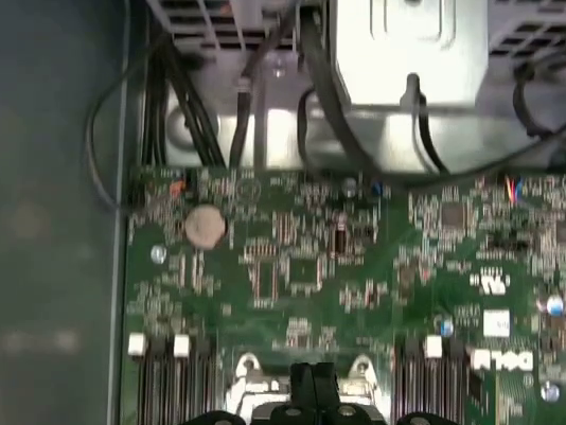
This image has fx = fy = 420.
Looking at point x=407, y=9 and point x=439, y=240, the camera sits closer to point x=407, y=9.
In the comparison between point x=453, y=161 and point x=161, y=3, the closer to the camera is point x=161, y=3.
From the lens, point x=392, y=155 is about 22.7 centimeters away.
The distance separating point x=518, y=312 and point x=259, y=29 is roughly 18.9 centimeters.
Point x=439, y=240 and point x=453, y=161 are 4.6 centimeters apart.
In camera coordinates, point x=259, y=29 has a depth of 19.7 centimeters.
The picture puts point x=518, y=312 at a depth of 20.9 centimeters.
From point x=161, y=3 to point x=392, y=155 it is 13.5 centimeters.
